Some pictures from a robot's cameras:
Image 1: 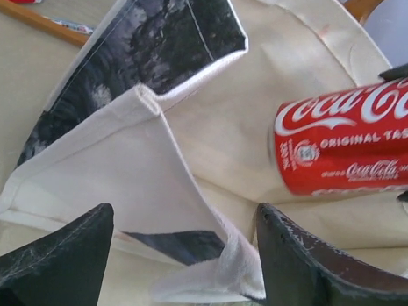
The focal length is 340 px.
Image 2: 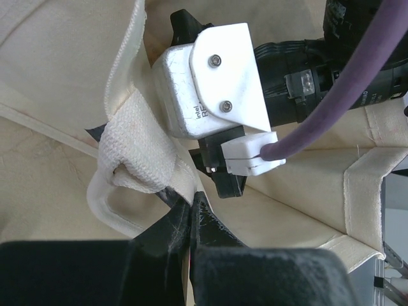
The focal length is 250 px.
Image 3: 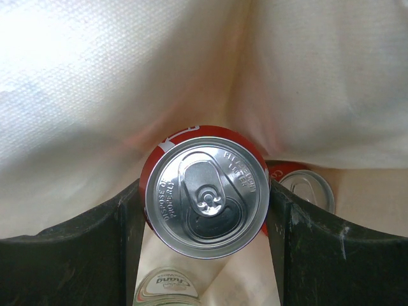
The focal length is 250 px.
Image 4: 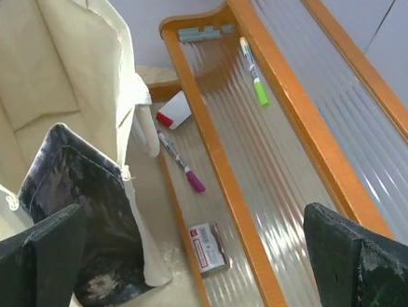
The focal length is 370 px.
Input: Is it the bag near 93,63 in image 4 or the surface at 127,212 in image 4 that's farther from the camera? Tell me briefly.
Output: I'd go with the bag near 93,63 in image 4.
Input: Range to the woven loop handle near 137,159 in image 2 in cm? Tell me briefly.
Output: Roughly 10.7 centimetres.
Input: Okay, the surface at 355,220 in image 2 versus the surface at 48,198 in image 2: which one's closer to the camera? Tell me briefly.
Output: The surface at 355,220 in image 2 is closer to the camera.
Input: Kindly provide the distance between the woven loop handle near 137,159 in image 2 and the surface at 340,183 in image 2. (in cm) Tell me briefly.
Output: 20.8 centimetres
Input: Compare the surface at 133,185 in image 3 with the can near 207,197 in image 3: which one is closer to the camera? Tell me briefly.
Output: Should be the can near 207,197 in image 3.
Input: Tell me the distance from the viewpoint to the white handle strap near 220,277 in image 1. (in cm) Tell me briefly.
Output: Roughly 15.4 centimetres.
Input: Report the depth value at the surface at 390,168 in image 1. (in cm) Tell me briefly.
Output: Approximately 18.1 centimetres.
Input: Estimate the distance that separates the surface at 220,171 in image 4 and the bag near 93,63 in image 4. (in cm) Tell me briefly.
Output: 21.5 centimetres or so.
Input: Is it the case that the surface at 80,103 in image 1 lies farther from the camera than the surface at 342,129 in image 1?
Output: Yep
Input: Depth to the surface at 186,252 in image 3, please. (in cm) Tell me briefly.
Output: Maybe 11.0 centimetres.
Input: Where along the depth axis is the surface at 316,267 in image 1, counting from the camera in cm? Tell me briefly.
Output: Around 7.9 centimetres.
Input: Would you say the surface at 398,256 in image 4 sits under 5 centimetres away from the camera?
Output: Nope
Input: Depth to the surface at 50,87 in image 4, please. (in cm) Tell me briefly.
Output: That's 56.1 centimetres.
